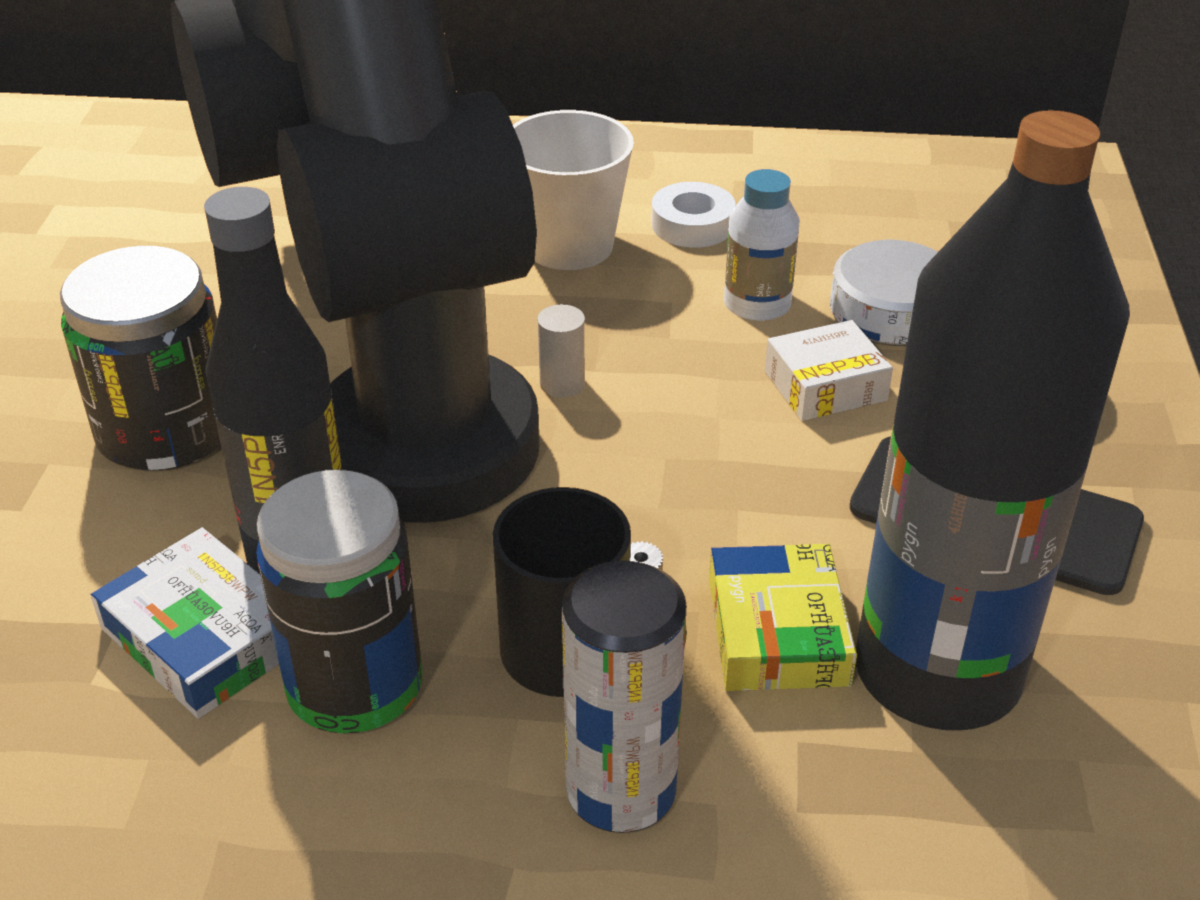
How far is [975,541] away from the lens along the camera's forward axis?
0.657 metres

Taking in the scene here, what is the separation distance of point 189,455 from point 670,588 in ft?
1.245

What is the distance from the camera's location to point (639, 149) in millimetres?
1191

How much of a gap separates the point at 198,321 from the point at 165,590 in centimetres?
16.4

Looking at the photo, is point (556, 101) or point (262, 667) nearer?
point (262, 667)

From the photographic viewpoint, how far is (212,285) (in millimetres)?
1042

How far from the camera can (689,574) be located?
824 mm

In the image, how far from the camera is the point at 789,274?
996 millimetres

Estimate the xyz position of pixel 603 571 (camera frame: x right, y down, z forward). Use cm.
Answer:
(0.2, 5.2, 63.7)

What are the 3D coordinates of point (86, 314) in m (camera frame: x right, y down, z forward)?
(-0.286, -0.076, 0.822)

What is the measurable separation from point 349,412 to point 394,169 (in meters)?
0.187

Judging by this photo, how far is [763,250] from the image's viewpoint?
0.973 meters

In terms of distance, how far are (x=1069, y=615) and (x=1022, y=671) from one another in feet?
0.280

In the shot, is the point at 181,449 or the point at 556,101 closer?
the point at 181,449

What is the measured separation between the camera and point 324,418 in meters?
0.752

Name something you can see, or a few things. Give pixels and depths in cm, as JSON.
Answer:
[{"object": "can", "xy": [622, 693], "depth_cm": 62.4}, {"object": "box", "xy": [780, 618], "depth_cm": 76.3}]

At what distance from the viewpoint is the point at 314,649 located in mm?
692
